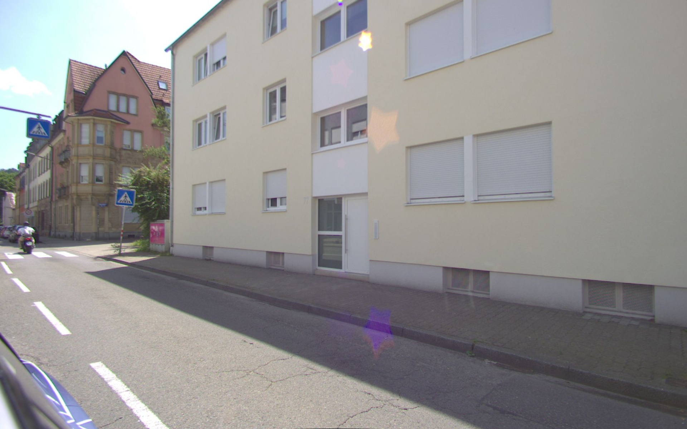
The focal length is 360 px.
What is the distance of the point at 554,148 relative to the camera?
20.0ft

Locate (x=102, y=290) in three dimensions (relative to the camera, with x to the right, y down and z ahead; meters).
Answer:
(-5.70, 1.80, 8.62)

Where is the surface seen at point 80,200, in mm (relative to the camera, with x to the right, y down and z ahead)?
(-22926, -1097, 31728)

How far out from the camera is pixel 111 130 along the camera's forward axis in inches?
1272

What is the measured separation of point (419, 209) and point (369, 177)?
1.57m

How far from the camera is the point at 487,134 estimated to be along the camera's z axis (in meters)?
6.81

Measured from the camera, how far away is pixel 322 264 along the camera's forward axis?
10.3 meters

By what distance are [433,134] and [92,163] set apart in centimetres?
3361

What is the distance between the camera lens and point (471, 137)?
6.94 metres

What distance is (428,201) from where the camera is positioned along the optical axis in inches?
305

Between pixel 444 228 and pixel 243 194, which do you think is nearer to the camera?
pixel 444 228

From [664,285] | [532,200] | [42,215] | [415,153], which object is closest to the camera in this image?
[664,285]

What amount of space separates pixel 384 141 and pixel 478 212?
277 centimetres

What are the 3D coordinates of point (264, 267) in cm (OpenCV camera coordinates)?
(-240, 173, 1162)

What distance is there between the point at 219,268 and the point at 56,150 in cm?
4186

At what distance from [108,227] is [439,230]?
3387 cm

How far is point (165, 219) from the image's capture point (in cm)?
1844

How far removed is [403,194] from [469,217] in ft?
5.23

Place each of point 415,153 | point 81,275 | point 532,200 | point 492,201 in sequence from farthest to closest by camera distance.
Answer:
point 81,275 > point 415,153 > point 492,201 > point 532,200

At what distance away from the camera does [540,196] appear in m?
6.26

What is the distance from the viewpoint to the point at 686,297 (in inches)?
192

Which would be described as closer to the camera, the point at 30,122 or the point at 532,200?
the point at 532,200

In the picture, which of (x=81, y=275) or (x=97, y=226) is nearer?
(x=81, y=275)
